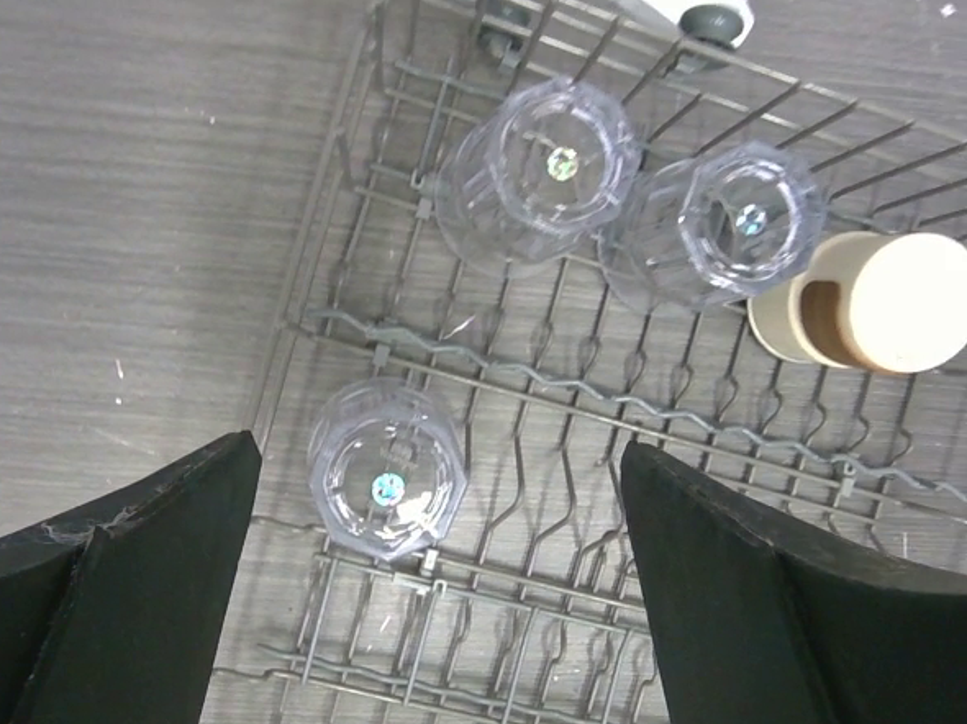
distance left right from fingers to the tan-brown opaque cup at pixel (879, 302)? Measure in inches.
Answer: 7.8 in to the right.
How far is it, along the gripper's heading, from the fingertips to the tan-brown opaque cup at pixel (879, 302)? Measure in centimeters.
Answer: 12.9 cm.
